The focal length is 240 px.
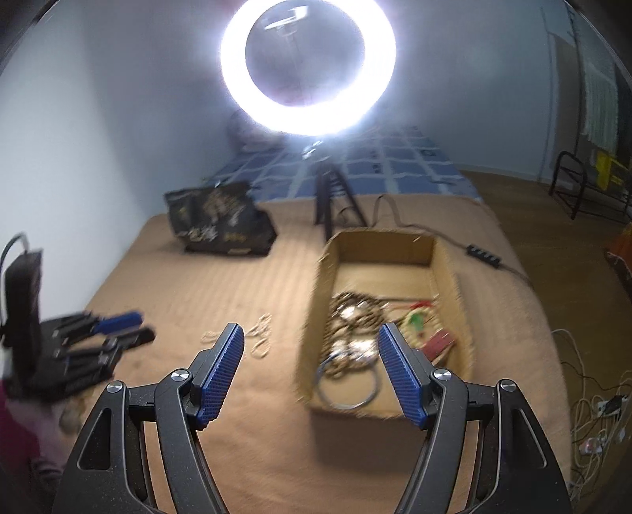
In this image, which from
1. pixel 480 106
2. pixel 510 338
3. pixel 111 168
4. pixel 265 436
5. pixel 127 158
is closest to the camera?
pixel 265 436

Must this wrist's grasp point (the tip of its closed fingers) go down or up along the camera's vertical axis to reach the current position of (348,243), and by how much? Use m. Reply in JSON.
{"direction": "up", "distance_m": 0.067}

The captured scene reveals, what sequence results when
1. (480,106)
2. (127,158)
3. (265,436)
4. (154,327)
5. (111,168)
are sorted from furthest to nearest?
(480,106), (127,158), (111,168), (154,327), (265,436)

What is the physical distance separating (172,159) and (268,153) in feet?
1.515

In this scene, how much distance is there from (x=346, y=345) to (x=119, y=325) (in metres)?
0.264

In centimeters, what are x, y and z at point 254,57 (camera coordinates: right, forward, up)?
(-8.5, 26.2, 30.8)

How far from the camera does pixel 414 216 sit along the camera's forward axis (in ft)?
1.593

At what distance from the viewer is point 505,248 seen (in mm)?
372

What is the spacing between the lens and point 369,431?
0.209m

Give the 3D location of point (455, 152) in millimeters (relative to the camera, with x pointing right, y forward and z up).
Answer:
(1005, 1352, 767)

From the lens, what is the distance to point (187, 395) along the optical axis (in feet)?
0.219

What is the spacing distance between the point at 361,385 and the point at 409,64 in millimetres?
1651

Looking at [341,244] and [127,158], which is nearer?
[341,244]

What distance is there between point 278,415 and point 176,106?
1.025 meters

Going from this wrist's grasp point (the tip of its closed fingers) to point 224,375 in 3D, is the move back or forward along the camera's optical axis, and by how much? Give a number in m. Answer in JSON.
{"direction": "back", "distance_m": 0.044}

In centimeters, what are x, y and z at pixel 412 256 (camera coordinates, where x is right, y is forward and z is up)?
(16.2, 36.6, 0.9)

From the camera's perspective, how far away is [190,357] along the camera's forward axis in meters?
0.309

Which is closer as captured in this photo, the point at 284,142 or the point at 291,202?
the point at 291,202

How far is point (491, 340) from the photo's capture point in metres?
0.249

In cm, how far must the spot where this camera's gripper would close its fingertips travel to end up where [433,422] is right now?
8.2

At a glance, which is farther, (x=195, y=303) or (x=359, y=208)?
(x=359, y=208)

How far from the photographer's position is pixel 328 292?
0.335m

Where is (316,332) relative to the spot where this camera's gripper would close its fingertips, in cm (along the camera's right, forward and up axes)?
(0.5, 14.9, -4.5)

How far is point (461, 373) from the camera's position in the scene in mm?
193

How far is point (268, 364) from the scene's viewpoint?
0.954 ft

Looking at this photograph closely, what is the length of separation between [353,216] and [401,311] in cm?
26.4

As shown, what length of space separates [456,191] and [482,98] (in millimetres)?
1232
